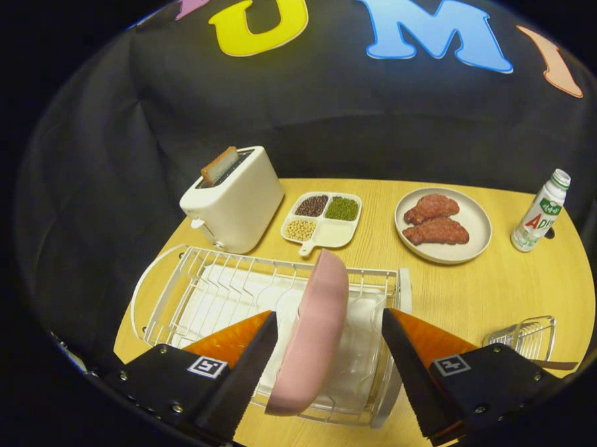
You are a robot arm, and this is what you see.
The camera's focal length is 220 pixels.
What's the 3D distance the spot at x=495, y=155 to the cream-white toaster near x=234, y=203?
62.9 centimetres
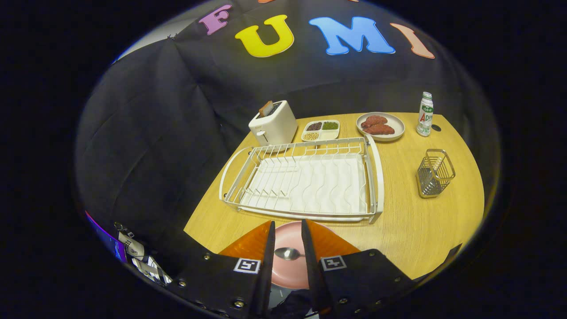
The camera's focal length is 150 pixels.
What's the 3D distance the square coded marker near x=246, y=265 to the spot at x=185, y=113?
98.6 centimetres
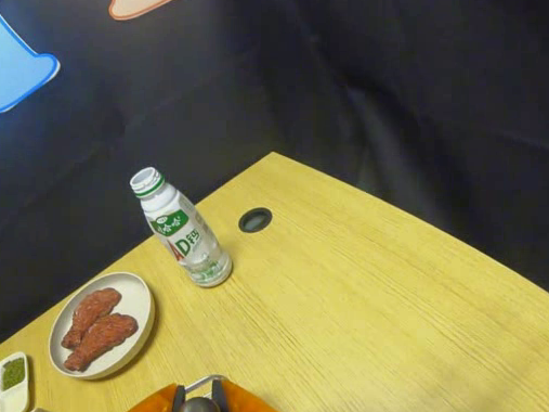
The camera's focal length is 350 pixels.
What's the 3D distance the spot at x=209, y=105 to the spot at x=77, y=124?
25.0 centimetres
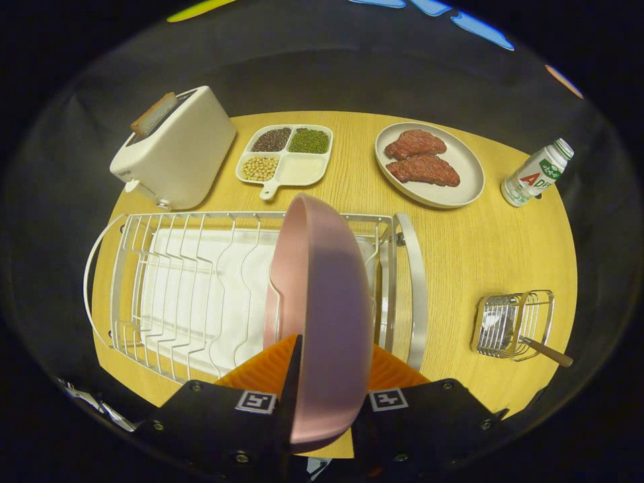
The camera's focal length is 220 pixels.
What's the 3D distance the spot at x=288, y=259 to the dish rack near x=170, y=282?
22.2 centimetres
